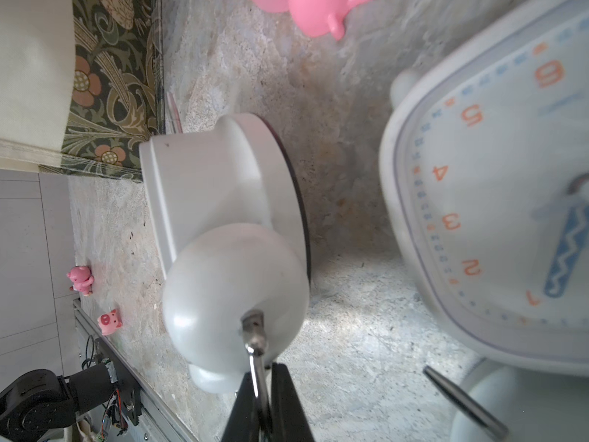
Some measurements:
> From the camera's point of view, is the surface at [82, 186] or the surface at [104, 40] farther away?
the surface at [82, 186]
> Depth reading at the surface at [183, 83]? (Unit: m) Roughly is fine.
0.23 m
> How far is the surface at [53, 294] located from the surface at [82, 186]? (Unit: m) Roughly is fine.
0.32 m
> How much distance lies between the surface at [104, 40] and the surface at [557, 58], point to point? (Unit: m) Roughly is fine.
0.27 m
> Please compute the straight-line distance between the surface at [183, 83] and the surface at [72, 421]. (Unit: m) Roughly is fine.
0.49 m
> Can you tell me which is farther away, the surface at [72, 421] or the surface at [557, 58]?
the surface at [72, 421]
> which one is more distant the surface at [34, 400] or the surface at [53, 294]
the surface at [53, 294]
